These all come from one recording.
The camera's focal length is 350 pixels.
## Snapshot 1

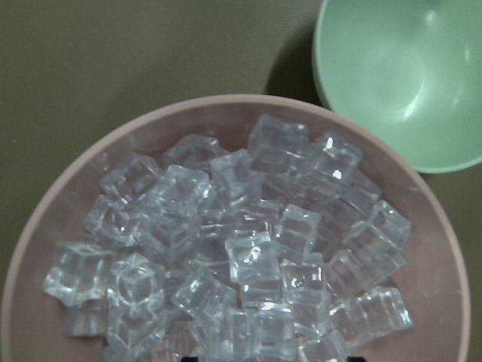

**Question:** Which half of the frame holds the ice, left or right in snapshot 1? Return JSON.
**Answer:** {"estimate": "left"}

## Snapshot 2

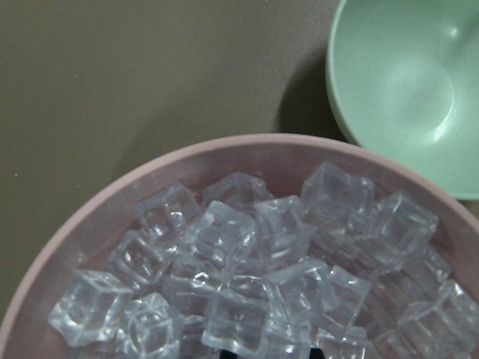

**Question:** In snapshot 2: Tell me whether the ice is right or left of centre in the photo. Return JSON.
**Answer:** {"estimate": "left"}

